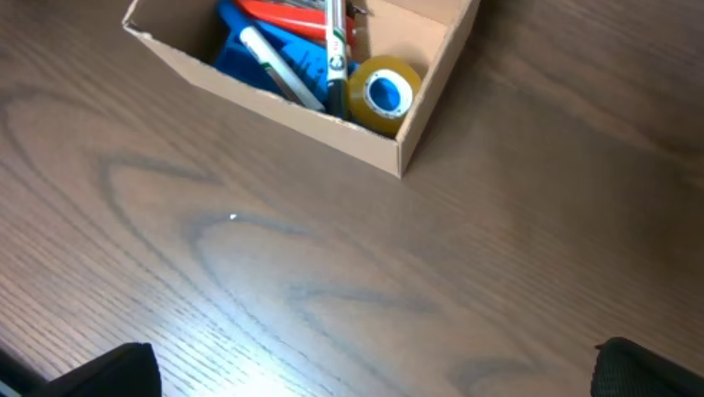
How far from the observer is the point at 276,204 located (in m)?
0.37

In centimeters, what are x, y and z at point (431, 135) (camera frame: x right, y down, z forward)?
(6.3, -4.9, 36.3)

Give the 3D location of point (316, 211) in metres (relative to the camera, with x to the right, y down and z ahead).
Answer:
(-0.027, 0.010, 0.364)

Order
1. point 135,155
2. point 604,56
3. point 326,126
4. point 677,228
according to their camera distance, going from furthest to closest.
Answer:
point 135,155, point 604,56, point 677,228, point 326,126

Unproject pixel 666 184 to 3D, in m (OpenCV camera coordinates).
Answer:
(0.238, -0.011, 0.339)

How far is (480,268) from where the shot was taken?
344 mm

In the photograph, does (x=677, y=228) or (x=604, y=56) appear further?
(x=604, y=56)

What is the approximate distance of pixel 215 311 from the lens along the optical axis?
36.0 cm

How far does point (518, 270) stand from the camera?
341mm

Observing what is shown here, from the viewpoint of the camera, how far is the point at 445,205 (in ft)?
1.16

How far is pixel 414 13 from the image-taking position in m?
0.38

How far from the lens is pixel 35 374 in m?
0.37

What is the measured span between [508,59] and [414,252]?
0.17 metres

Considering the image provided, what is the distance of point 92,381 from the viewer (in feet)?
0.25

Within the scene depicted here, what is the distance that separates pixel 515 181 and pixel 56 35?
1.332ft

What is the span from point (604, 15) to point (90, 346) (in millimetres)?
483

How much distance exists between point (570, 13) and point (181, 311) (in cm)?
38.8

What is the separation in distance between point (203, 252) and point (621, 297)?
12.50 inches

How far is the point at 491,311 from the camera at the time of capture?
339mm

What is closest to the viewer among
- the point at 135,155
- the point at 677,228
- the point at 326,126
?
the point at 326,126

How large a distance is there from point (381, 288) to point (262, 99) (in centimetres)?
16.1

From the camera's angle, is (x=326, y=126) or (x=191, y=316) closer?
(x=326, y=126)
